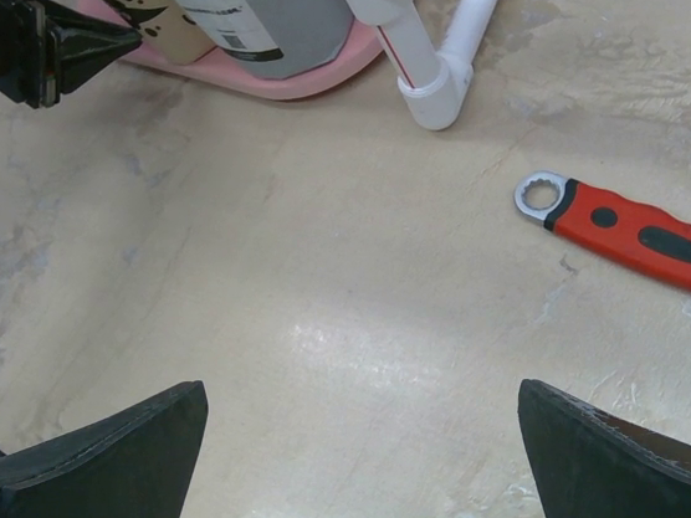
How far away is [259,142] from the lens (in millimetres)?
440

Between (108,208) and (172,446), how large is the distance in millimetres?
415

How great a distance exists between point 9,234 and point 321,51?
36.6cm

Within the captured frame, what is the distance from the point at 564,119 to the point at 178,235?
11.90 inches

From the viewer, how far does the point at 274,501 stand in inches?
13.02

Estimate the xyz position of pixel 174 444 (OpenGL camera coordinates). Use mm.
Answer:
(-38, -41, -121)

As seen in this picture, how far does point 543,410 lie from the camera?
12.3 cm

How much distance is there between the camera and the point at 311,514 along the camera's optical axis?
1.045ft

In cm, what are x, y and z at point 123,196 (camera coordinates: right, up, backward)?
(-19.6, 5.5, -48.4)

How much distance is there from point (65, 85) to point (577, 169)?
1.214 ft

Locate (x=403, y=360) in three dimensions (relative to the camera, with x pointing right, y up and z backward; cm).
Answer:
(3.5, -6.2, -32.7)

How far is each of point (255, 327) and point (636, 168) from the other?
0.27m

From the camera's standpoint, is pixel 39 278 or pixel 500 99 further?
pixel 39 278

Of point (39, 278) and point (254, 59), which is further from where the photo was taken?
point (39, 278)

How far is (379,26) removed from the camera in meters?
0.28

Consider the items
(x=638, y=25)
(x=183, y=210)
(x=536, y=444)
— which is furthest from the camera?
(x=183, y=210)

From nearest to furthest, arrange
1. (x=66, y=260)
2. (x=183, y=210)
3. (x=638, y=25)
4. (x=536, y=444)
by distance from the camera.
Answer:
(x=536, y=444) → (x=638, y=25) → (x=183, y=210) → (x=66, y=260)

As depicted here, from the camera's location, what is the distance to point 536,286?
0.31m

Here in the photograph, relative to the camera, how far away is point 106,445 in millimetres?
91

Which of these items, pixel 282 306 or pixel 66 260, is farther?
pixel 66 260

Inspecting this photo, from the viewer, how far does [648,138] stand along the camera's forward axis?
313 millimetres

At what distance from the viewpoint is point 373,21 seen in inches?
10.79

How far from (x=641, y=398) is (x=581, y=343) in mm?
40
